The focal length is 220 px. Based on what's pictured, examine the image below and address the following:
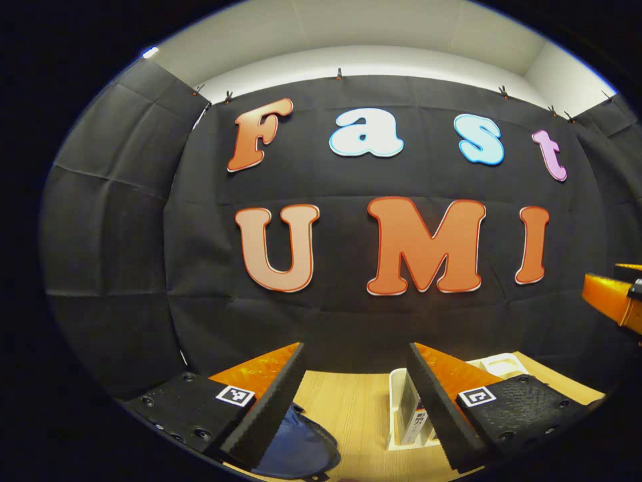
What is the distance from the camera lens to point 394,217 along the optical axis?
1.931 ft

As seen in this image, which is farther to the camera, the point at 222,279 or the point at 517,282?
the point at 222,279

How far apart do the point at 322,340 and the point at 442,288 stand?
45.7 centimetres

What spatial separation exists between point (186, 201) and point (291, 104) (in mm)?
627

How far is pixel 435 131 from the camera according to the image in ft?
1.845

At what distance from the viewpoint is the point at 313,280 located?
0.675 m

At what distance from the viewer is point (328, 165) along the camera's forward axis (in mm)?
657

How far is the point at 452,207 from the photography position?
21.34 inches

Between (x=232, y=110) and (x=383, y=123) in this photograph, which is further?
(x=232, y=110)

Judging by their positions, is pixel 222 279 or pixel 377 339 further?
pixel 222 279

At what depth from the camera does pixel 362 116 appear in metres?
0.637

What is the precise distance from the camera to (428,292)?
576mm

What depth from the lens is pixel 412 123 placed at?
58.5cm

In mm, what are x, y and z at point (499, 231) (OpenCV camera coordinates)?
(562, -36, 504)

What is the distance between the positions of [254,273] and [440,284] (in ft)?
2.066

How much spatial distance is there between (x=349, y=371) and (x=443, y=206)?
2.456ft

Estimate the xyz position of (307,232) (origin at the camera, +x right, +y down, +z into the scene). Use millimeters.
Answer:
(-42, -30, 672)

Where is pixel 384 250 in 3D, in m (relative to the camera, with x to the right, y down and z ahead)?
(0.182, 0.030, 0.599)

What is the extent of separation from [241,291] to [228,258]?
154 mm

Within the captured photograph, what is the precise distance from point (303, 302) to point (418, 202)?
1.700ft

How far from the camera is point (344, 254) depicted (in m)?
0.640
